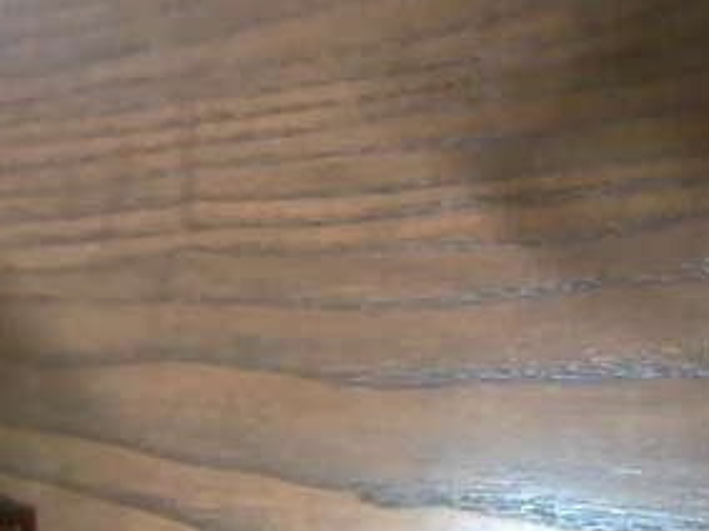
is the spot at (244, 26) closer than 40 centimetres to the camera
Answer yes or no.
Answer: yes
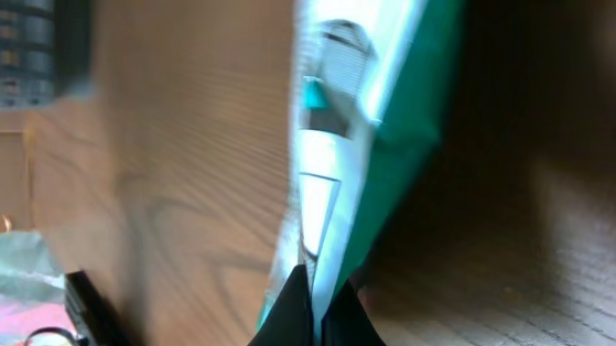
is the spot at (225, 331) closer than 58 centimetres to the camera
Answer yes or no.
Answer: yes
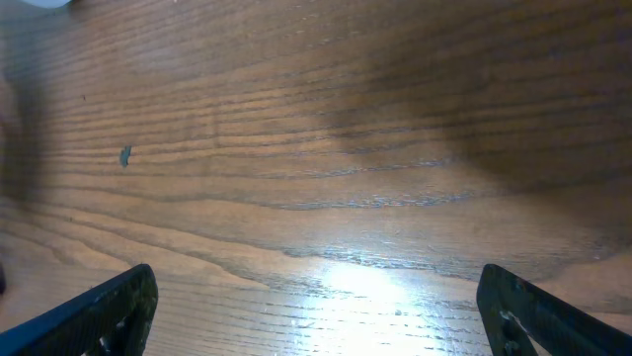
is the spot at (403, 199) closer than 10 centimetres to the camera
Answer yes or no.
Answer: no
